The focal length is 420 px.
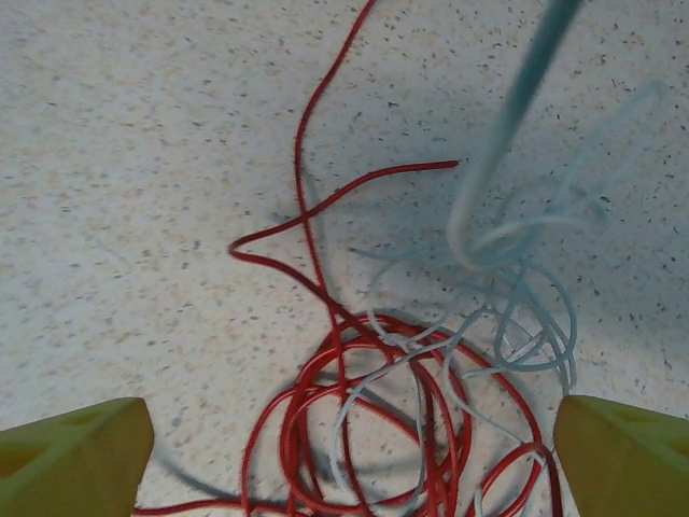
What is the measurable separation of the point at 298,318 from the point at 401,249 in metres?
0.057

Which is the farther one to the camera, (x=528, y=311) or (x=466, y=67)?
(x=466, y=67)

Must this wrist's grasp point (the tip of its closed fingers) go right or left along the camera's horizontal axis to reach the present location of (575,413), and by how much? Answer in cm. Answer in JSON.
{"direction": "right", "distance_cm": 4.6}

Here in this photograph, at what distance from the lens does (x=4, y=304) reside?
21.5 centimetres

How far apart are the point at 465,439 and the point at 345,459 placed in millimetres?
51

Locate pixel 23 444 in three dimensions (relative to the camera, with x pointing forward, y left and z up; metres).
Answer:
(0.071, 0.055, -0.031)

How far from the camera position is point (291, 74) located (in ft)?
0.733

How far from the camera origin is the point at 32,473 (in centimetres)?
6.2

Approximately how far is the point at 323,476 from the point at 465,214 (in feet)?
0.436

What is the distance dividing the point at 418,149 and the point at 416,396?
116 mm

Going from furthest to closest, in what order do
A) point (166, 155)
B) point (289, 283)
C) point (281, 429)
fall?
1. point (166, 155)
2. point (289, 283)
3. point (281, 429)

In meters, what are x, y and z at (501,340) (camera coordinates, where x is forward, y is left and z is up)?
(0.184, -0.068, -0.034)

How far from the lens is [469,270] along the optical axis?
7.54 inches

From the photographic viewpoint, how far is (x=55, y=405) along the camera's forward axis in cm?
20.0

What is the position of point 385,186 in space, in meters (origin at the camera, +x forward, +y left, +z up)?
(0.204, -0.019, 0.037)

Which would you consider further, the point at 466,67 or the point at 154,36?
the point at 154,36

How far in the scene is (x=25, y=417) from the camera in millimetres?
201

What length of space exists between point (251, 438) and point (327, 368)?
45mm

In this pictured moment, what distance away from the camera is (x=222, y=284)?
0.203m

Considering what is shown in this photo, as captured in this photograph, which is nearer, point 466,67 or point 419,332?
point 419,332

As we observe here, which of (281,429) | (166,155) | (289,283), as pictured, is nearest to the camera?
(281,429)

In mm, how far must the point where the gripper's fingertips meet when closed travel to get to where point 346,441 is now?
99

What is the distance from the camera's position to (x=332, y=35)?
0.226 metres

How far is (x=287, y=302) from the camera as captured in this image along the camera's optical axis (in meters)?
0.198

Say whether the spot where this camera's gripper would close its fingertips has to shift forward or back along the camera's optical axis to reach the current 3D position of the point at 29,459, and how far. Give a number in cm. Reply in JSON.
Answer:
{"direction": "back", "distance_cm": 2.4}

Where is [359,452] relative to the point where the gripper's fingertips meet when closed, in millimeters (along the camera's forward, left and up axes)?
(88, -4, -47)

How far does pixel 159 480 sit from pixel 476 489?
0.138 metres
